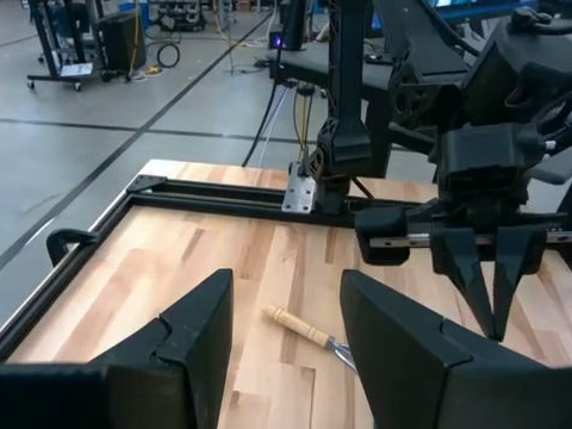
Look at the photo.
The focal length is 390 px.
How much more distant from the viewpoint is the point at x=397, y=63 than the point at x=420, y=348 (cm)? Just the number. 34.5
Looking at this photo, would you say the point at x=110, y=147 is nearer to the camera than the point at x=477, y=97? no
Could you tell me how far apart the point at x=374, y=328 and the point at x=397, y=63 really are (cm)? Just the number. 38.7
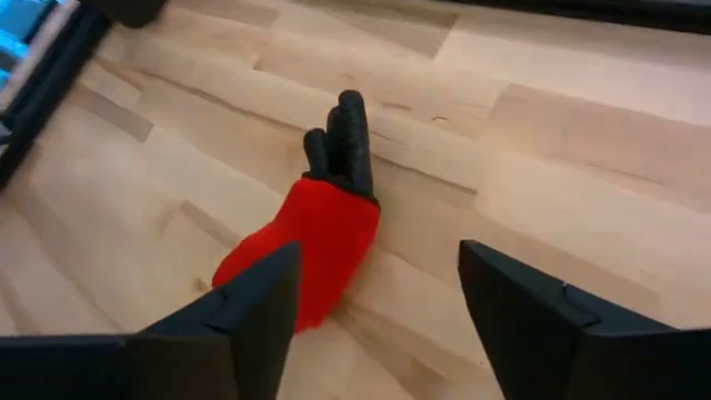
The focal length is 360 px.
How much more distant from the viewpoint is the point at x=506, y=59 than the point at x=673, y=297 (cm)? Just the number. 7.1
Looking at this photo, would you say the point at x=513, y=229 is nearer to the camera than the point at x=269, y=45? yes
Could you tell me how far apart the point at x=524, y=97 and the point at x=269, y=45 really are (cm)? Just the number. 23.1
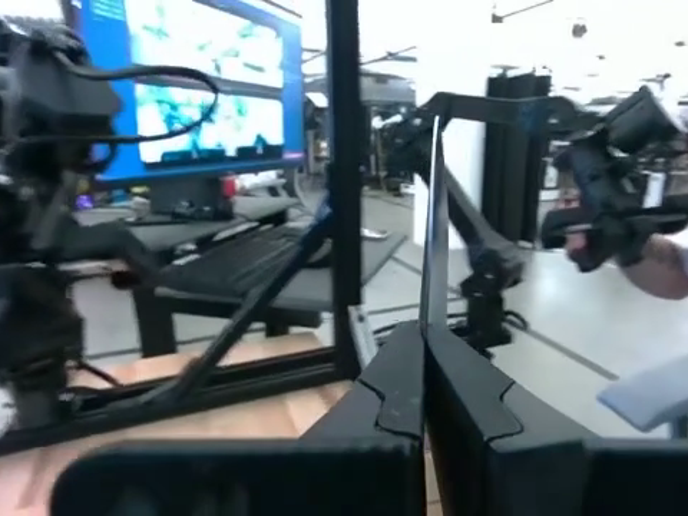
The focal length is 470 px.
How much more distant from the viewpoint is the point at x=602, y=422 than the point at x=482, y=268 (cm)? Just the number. 118.6
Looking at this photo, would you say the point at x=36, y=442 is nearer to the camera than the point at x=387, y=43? yes
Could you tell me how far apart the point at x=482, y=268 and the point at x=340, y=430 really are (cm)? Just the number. 66.3
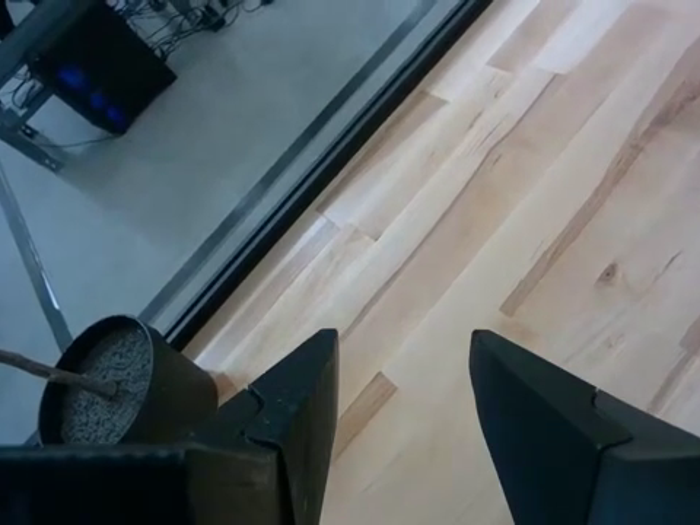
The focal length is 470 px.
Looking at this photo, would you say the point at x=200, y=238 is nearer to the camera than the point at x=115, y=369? no
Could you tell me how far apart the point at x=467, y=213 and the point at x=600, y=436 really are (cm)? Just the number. 36.5
